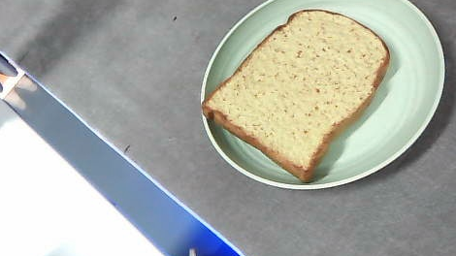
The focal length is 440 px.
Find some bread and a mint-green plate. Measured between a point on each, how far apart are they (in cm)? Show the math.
Bread: at (310, 79), depth ≈ 36.9 cm
Mint-green plate: at (405, 103), depth ≈ 35.5 cm
Difference in the image plane ≈ 7.6 cm
Depth difference = 36.9 - 35.5 = 1.4 cm
Total distance = sqrt(difference in the image plane^2 + depth difference^2) = sqrt(7.6^2 + 1.4^2) = 7.7 cm
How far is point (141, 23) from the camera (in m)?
0.501
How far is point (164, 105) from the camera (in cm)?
45.2
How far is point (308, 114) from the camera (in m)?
0.358
